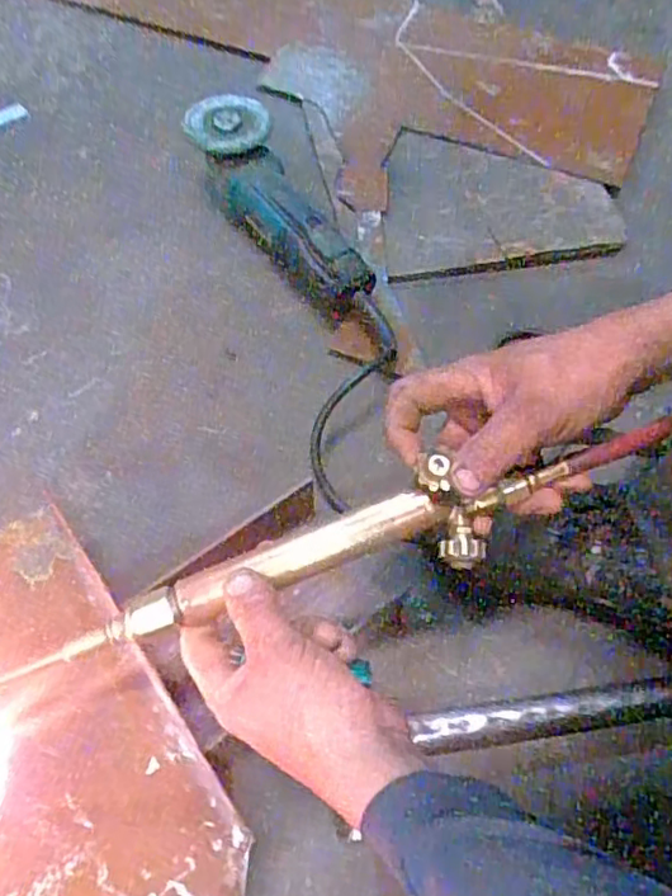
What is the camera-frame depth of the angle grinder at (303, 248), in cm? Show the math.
Opposite edges: (204, 98), (382, 368)
True size parallel to the image plane ≈ 34.5 cm
Size in the image = √((382 − 204)² + (368 − 98)²) = 323 px
Focal length ≈ 710 px
Depth = focal length × true size / size in the image = 710 × 34.5 / 323 = 75.8 cm
